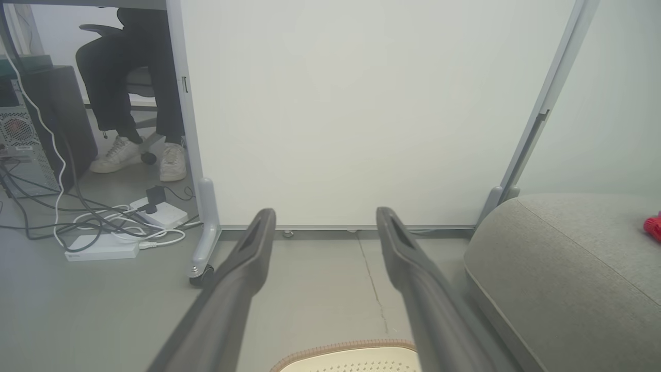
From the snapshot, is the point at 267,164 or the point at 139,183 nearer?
the point at 267,164

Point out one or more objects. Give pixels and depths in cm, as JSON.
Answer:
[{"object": "grey seat", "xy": [568, 258], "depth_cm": 40.3}]

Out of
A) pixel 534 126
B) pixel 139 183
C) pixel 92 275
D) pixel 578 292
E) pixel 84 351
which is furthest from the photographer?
pixel 139 183

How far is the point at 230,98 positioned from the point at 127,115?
87.9cm

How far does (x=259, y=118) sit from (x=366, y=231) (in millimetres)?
549

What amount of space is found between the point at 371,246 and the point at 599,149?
0.864 meters

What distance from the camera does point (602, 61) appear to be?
671 millimetres

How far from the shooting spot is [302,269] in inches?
28.76

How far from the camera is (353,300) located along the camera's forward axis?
65.0cm

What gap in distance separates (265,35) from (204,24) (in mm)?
126

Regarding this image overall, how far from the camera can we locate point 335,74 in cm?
60.1

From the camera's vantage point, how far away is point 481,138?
0.745 m

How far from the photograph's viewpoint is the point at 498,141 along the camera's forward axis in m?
0.759

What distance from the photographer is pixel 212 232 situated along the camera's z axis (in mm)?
721

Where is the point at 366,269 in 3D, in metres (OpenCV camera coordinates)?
(0.112, 0.271, 0.748)

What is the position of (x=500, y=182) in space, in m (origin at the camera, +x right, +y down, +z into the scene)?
(0.580, 0.012, 0.840)

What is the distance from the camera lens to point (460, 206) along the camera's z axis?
868 mm

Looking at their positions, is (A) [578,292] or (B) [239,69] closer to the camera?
(A) [578,292]
